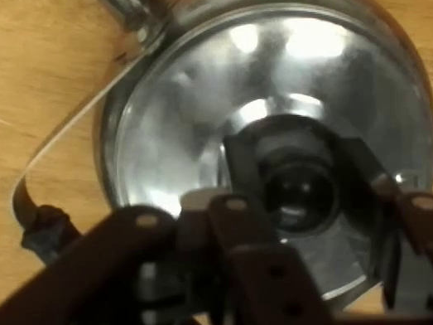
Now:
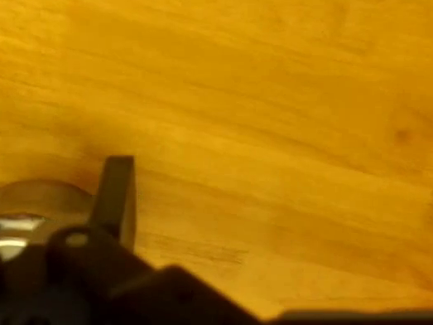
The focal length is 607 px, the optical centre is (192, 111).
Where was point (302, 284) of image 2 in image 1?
out of view
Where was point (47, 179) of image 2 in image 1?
out of view
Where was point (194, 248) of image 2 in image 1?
out of view
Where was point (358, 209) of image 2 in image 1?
out of view
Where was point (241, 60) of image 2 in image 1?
out of view
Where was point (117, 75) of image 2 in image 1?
out of view
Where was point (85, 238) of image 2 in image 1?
on the gripper
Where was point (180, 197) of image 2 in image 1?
out of view
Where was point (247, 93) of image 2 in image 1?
out of view
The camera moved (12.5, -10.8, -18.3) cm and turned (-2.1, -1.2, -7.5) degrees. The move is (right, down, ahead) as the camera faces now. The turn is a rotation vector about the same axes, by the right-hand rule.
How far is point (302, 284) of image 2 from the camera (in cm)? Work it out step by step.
Match in image 1: out of view, so can't triangulate
Depth by eye: about 43.9 cm
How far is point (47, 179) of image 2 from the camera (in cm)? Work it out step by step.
Match in image 1: out of view, so can't triangulate
Depth by eye: about 41.4 cm
